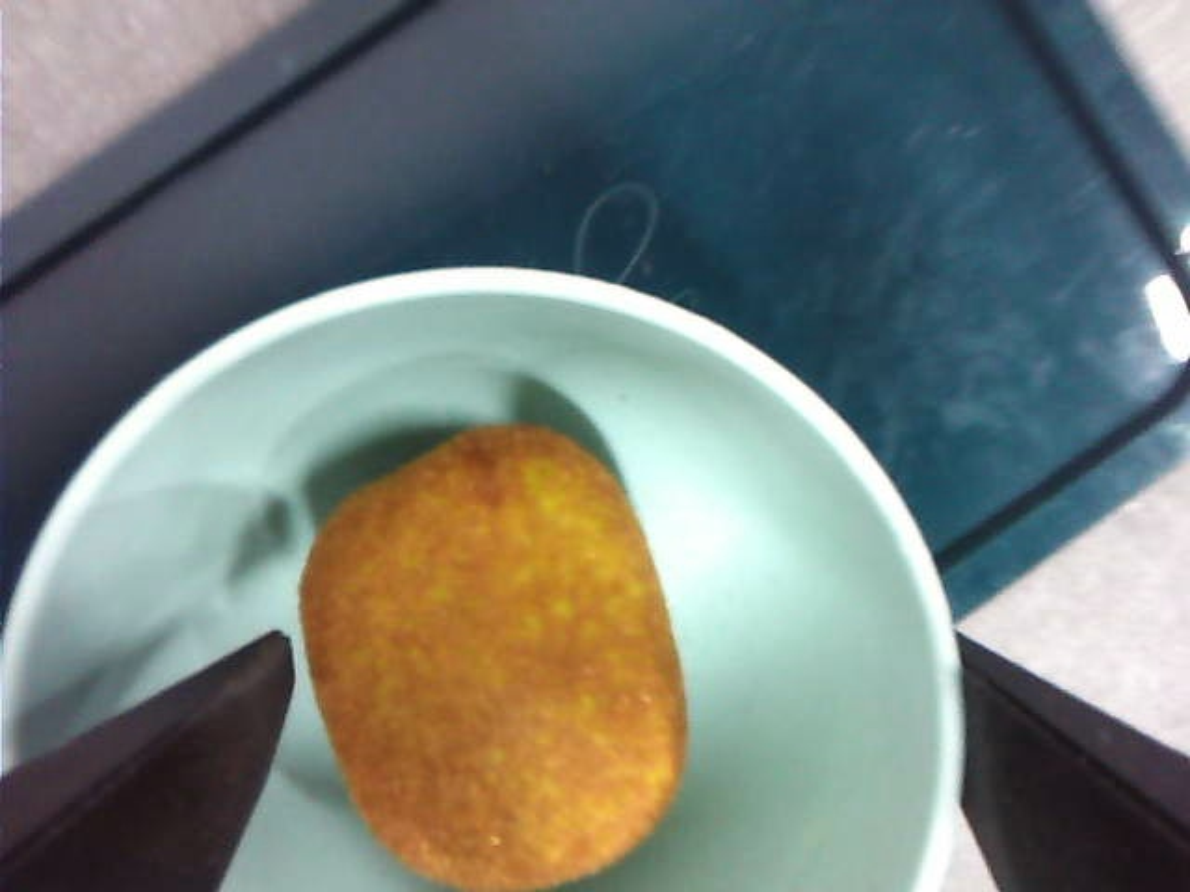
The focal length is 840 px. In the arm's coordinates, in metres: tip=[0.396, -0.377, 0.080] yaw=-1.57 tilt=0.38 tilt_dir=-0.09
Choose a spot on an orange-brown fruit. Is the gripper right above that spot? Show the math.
Orange-brown fruit: pixel (495, 653)
Going straight down, the gripper lands at: (615, 649)
Error right in the image ≈ -0.017 m
Error up in the image ≈ 0.000 m
Image right, in the arm's axes = (cos(yaw), sin(yaw)) = (cos(-1.57), sin(-1.57)) = (0.001, -1.000)
Image up, in the arm's axes = (-sin(yaw), cos(yaw)) = (1.000, 0.001)
Move = error right × image right + error up × image up = -0.017 × (0.001, -1.000) + 0.000 × (1.000, 0.001) = (0.000, 0.017) m
New position = tip + move = (0.396, -0.377) + (0.000, 0.017) = (0.396, -0.360) m
Distance to move = √(0.000² + 0.017²) = 0.017 m
Lined up (within 0.02 m)? 0.017 < 0.02, so yes
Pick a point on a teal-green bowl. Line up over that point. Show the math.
Teal-green bowl: pixel (817, 541)
Going straight down, the gripper lands at: (615, 649)
Error right in the image ≈ 0.032 m
Error up in the image ≈ 0.015 m
Image right, in the arm's axes = (cos(yaw), sin(yaw)) = (cos(-1.57), sin(-1.57)) = (0.001, -1.000)
Image up, in the arm's axes = (-sin(yaw), cos(yaw)) = (1.000, 0.001)
Move = error right × image right + error up × image up = 0.032 × (0.001, -1.000) + 0.015 × (1.000, 0.001) = (0.015, -0.032) m
New position = tip + move = (0.396, -0.377) + (0.015, -0.032) = (0.411, -0.409) m
Distance to move = √(0.015² + (-0.032)²) = 0.035 m
Lined up before moving (within 0.02 m)? 0.035 ≥ 0.02, so no
